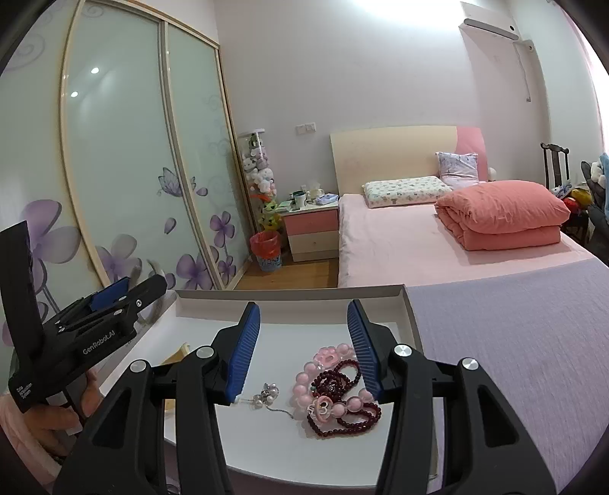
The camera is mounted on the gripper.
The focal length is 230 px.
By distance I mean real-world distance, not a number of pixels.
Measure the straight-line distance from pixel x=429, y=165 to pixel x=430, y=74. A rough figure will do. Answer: 92cm.
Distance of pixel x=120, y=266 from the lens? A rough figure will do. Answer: 84cm.
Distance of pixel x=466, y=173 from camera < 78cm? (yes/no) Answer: No.
